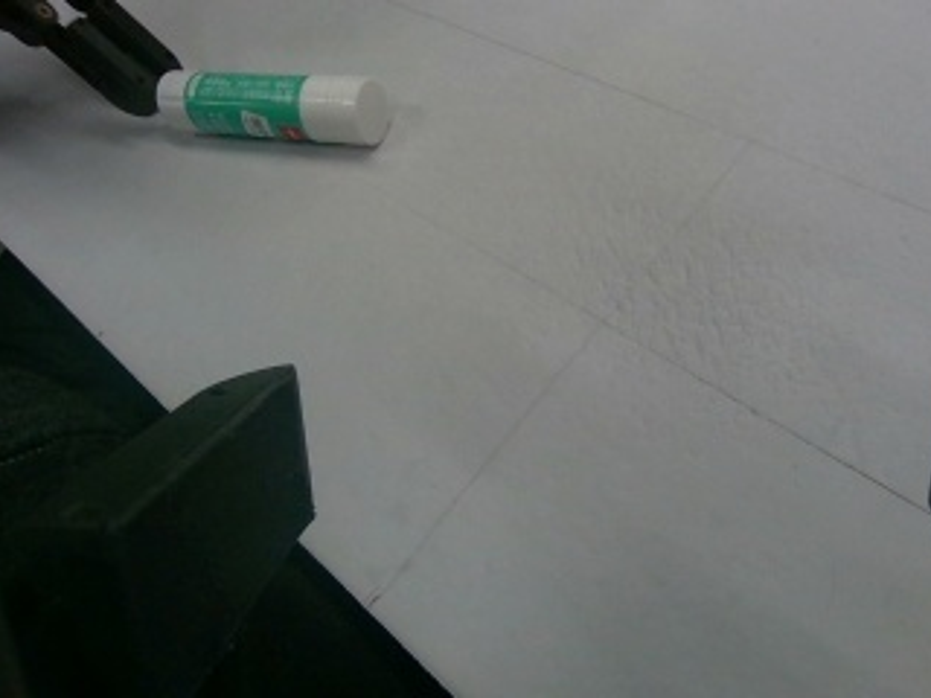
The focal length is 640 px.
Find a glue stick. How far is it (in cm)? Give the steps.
Pixel: (286, 109)
Edges: (157, 103), (387, 111)
Apparent span = √((387 - 157)² + (111 - 103)²) = 230 px
Physical span ≈ 9.9 cm
Depth = focal length × physical span / apparent span = 640 × 9.9 / 230 = 27.5 cm
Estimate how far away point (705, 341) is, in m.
0.197
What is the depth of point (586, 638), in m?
0.163
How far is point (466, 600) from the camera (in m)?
0.171
